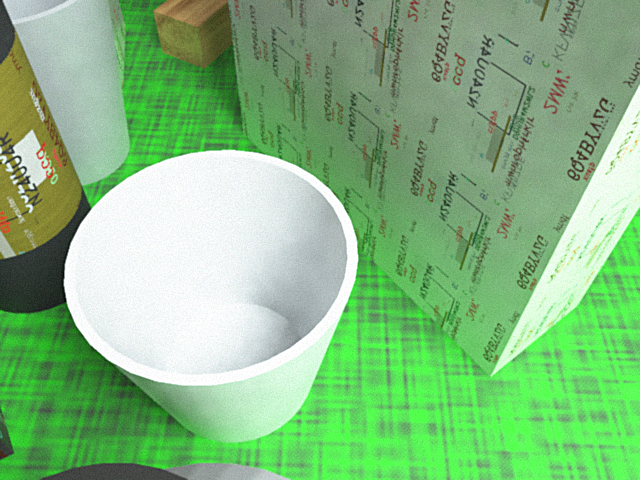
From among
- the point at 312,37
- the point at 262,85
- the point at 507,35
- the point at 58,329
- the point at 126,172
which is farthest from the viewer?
the point at 126,172

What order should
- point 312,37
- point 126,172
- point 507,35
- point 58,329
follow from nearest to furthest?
point 507,35 < point 312,37 < point 58,329 < point 126,172

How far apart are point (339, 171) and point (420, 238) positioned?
0.169ft

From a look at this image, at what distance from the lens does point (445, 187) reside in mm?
218

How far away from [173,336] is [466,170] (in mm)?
138

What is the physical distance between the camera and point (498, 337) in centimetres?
23.8

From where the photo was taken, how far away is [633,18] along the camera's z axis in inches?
5.26

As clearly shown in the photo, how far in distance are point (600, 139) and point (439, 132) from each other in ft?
0.196

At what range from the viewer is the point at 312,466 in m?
0.235

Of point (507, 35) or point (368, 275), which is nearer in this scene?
point (507, 35)

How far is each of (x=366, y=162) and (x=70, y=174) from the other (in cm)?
12.0

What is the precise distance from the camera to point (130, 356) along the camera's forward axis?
213mm

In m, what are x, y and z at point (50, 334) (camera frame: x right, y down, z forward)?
(-0.116, 0.041, 0.268)

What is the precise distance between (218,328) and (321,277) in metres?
0.062

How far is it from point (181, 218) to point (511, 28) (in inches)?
5.29

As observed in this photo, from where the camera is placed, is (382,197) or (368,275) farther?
(368,275)

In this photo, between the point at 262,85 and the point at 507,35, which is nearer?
the point at 507,35

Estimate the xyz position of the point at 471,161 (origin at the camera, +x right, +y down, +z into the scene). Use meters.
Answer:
(0.049, -0.025, 0.200)

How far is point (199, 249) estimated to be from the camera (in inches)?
9.77

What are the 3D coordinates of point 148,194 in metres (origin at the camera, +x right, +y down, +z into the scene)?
(-0.061, -0.016, 0.220)

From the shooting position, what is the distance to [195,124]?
35.1 centimetres

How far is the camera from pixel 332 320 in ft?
0.593

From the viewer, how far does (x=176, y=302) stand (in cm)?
25.6
